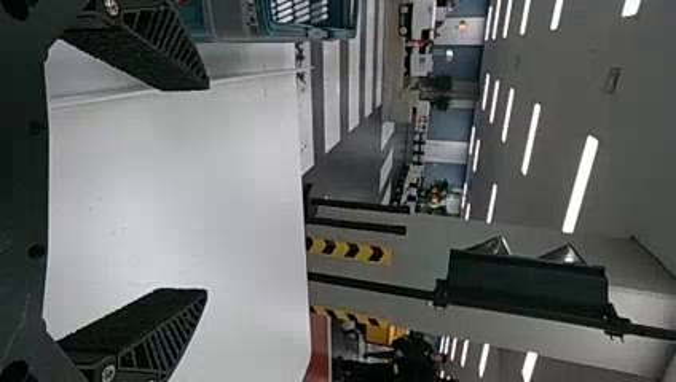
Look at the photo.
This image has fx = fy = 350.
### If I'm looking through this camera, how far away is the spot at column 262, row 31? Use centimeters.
approx. 24.2 centimeters

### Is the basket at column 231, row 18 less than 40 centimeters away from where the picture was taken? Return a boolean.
true

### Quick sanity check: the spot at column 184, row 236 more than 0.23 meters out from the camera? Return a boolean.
true

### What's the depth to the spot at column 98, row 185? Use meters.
approx. 0.305 meters

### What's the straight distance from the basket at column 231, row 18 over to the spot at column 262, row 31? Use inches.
approx. 0.8 inches

